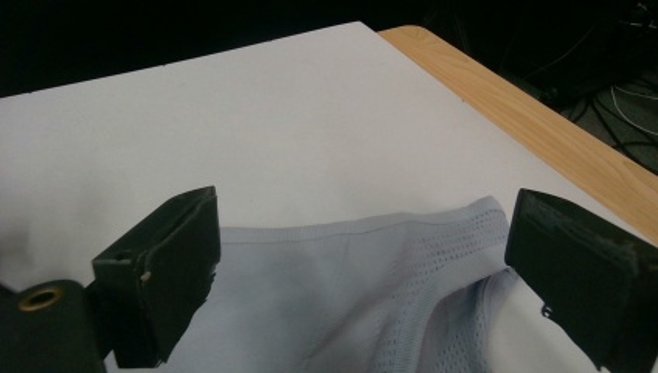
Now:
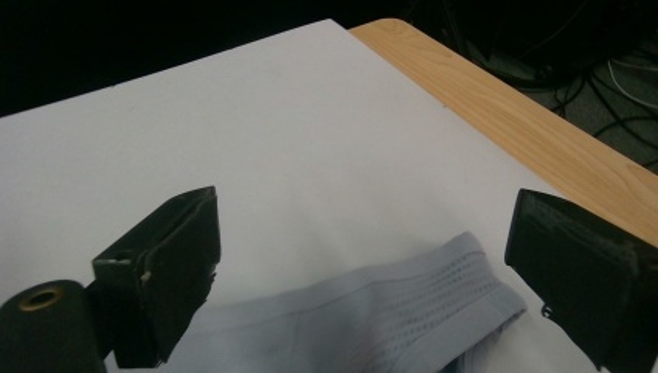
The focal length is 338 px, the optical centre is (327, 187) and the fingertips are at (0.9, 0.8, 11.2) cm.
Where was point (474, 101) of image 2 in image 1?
[488, 100]
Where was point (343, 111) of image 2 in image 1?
[373, 99]
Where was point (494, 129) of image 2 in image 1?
[506, 125]
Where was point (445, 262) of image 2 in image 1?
[469, 215]
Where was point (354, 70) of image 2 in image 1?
[383, 66]
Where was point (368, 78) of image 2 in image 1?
[395, 73]
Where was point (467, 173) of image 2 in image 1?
[484, 156]
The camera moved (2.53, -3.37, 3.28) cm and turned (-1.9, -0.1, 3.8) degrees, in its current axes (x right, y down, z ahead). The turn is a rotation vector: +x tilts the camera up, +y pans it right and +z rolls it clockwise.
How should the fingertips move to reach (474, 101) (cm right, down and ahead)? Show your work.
Same point in image 1: (488, 100)
Lens distortion: small
Corrected for the turn = (488, 100) rotated by (1.9, 0.1, -3.8) degrees = (484, 77)
Disparity in y = 77 - 101 = -24 px
Pixels from centre = 77 - 187 = -110 px
Depth = (focal length * move down - pixels from centre * move ahead) / disparity = (338 * (-3.37) - (-110) * 3.28) / (-24) = (-1139.06 - (-360.8)) / (-24) = -778.26 / (-24) = 32.4 cm
Right of the camera = (x - centre x) * depth / focal length = (474 - 327) * 32.4 / 338 = 14.1 cm
Down from the camera = (y - centre y) * depth / focal length = (101 - 187) * 32.4 / 338 = -8.2 cm
Offset = (right, down, depth) - fingertips = (14.1, -8.2, 32.4) - (0.9, 0.8, 11.2) = (13.2, -9.0, 21.2) cm
Between the fingers? no
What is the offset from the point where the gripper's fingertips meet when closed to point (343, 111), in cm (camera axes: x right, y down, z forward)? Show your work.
Same point in image 1: (373, 99)
Lens distortion: small
Corrected for the turn = (373, 99) rotated by (1.9, 0.1, -3.8) degrees = (368, 84)
Disparity in y = 84 - 111 = -27 px
Pixels from centre = 84 - 187 = -103 px
Depth = (focal length * move down - pixels from centre * move ahead) / disparity = (338 * (-3.37) - (-103) * 3.28) / (-27) = (-1139.06 - (-337.84)) / (-27) = -801.22 / (-27) = 29.7 cm
Right of the camera = (x - centre x) * depth / focal length = (343 - 327) * 29.7 / 338 = 1.4 cm
Down from the camera = (y - centre y) * depth / focal length = (111 - 187) * 29.7 / 338 = -6.7 cm
Offset = (right, down, depth) - fingertips = (1.4, -6.7, 29.7) - (0.9, 0.8, 11.2) = (0.5, -7.5, 18.5) cm
Between the fingers? no
